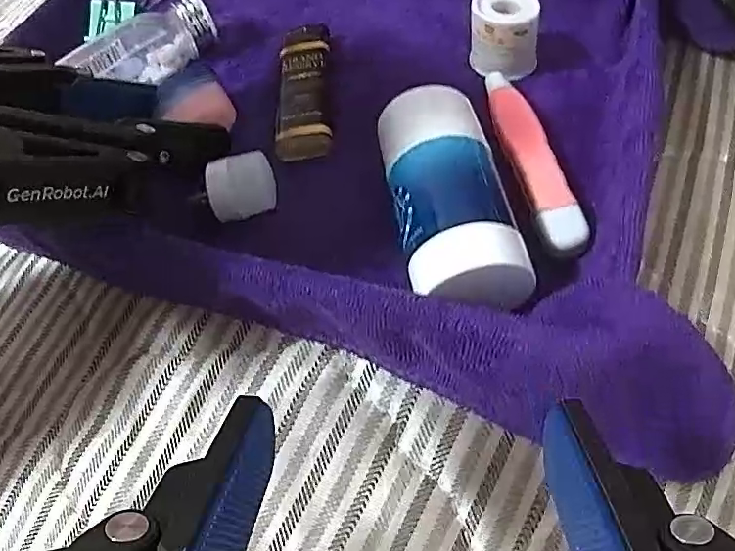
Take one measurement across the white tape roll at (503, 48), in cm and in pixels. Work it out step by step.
Actual size ≈ 2.7 cm
Opposite edges: (472, 32), (538, 34)
Size in the image = sqrt((538 - 472)^2 + (34 - 32)^2) = 66 px
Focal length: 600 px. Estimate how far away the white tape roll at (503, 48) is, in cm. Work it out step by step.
Depth = focal length * actual size / size in the image = 600 * 2.7 / 66 = 24.5 cm
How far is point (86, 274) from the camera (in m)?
0.21
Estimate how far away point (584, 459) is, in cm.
9.5
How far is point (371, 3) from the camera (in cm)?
29.1
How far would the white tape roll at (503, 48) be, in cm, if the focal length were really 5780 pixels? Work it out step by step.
Depth = focal length * actual size / size in the image = 5780 * 2.7 / 66 = 236.5 cm
